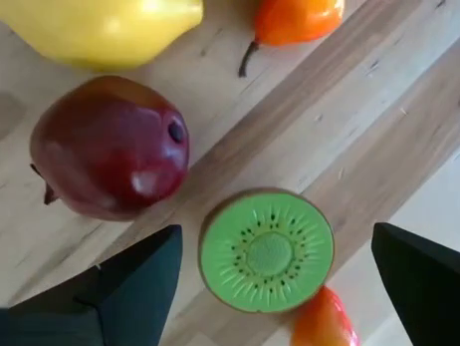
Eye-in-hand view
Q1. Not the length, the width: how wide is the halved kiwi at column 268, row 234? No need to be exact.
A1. My estimate is 5 centimeters.

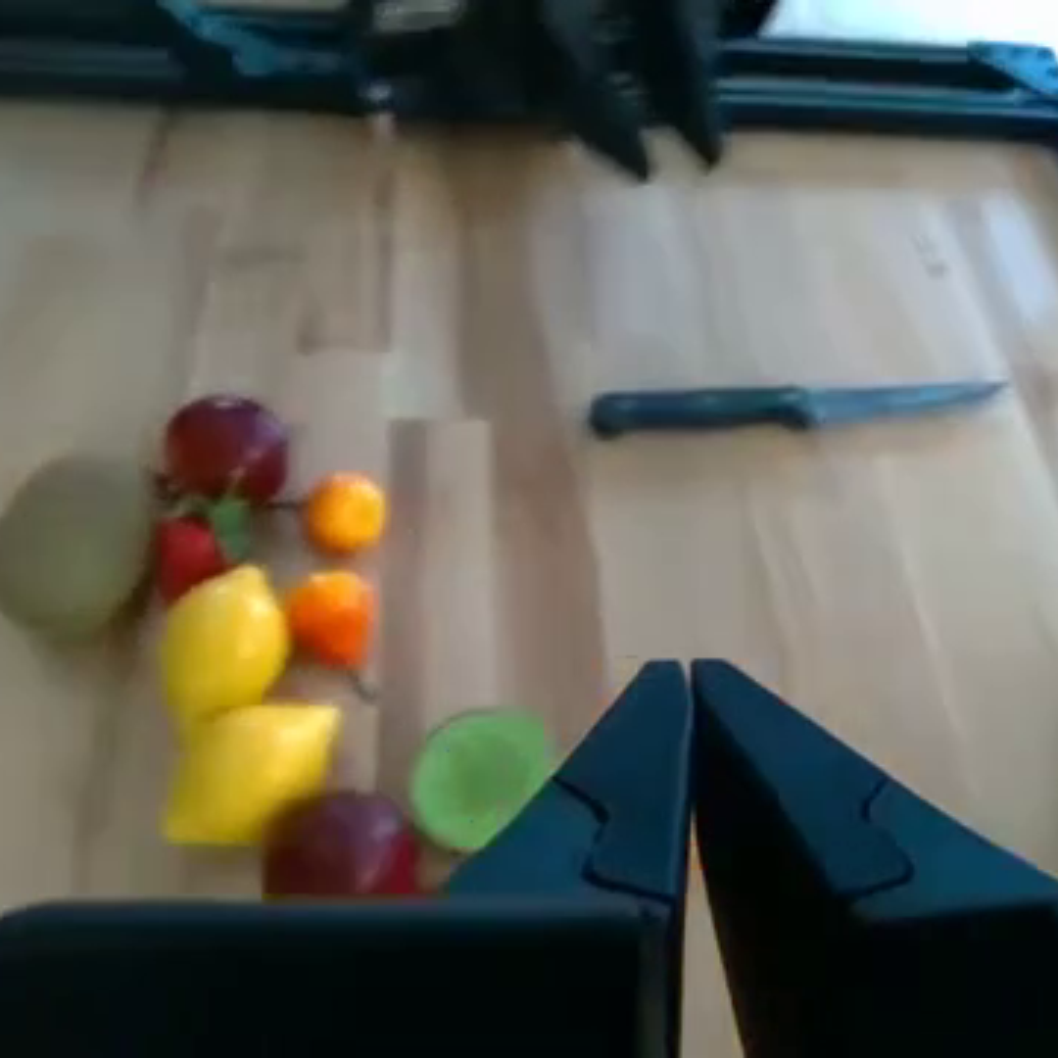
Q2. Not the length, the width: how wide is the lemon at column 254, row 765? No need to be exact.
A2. My estimate is 5 centimeters.

